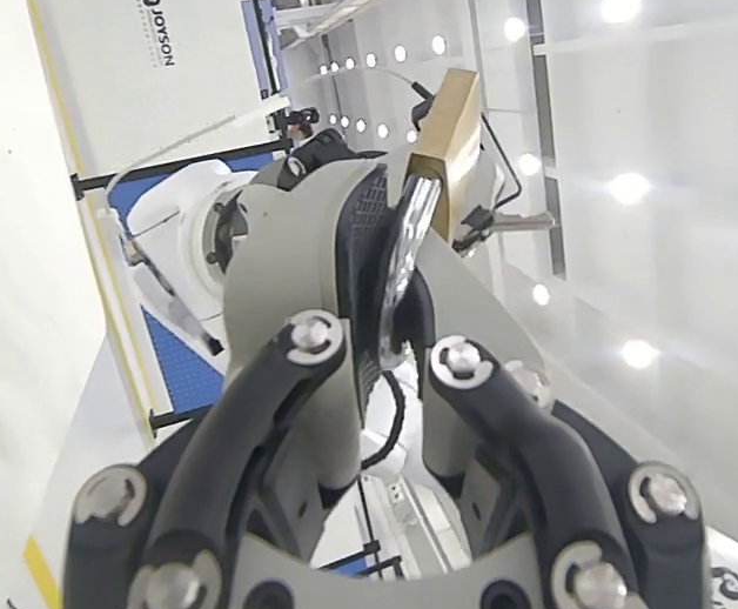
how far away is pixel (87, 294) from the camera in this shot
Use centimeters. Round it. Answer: About 70 centimeters.
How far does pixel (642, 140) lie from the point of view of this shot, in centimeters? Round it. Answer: About 469 centimeters.
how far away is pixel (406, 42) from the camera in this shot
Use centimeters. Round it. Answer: About 673 centimeters.
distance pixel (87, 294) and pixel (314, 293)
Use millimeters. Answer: About 679 millimeters.
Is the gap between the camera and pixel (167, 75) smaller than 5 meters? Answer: Yes.
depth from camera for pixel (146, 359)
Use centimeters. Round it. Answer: About 334 centimeters.
